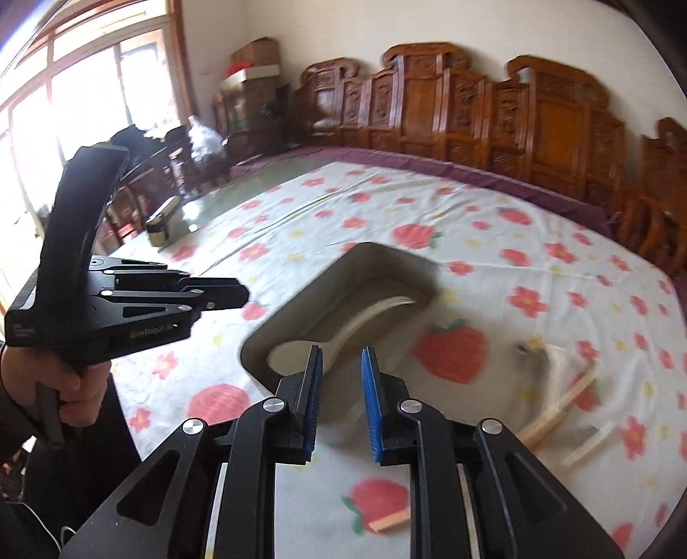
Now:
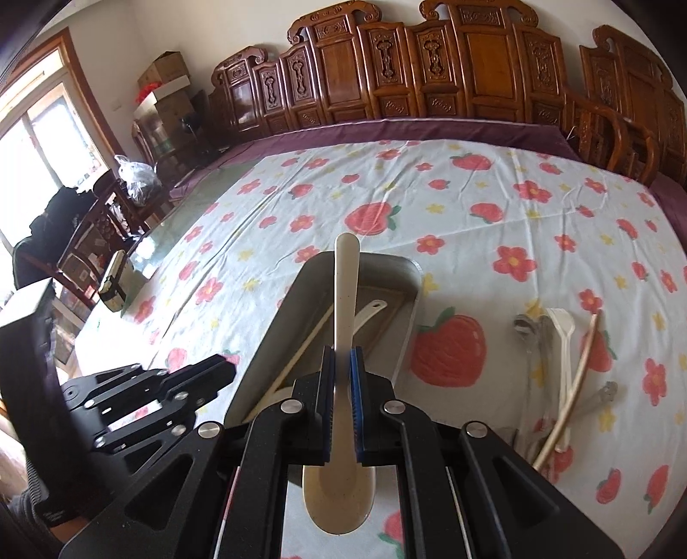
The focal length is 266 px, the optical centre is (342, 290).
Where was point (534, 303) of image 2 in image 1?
[537, 337]
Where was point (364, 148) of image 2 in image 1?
[425, 179]
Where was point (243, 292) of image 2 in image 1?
[287, 261]
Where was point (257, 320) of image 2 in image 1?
[293, 286]
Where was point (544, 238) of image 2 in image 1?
[560, 290]
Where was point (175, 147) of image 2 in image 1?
[250, 128]
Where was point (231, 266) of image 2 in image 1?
[281, 239]
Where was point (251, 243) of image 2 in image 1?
[304, 226]
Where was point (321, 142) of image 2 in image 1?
[387, 165]
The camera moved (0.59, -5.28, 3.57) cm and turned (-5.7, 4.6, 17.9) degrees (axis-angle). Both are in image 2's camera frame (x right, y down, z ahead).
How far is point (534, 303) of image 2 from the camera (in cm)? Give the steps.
Match in image 1: (537, 337)
Lens distortion: too large to triangulate
Estimated depth ≈ 22.4 cm
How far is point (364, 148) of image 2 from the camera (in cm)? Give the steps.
Match in image 1: (425, 179)
Lens distortion: too large to triangulate
Estimated depth ≈ 55.4 cm
